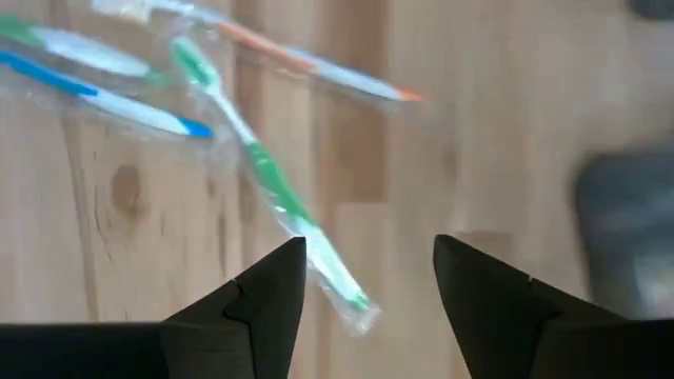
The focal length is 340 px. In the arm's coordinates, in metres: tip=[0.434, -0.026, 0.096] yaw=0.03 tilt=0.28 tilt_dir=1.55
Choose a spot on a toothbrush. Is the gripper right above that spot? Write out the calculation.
Toothbrush: pixel (296, 220)
Where the gripper would land: (359, 208)
Gap right in the picture ≈ -0.038 m
Gap up in the picture ≈ -0.007 m
Picture right, in the arm's axes = (cos(yaw), sin(yaw)) = (cos(0.03), sin(0.03)) = (1.000, 0.030)
Picture up, in the arm's axes = (-sin(yaw), cos(yaw)) = (-0.030, 1.000)
Move = gap right × picture right + gap up × picture up = -0.038 × (1.000, 0.030) + (-0.007) × (-0.030, 1.000) = (-0.038, -0.008) m
Target = tip + move = (0.434, -0.026) + (-0.038, -0.008) = (0.396, -0.034) m
Distance to move = √((-0.038)² + (-0.008)²) = 0.039 m
Lined up (within 0.02 m)? 0.039 ≥ 0.02, so no
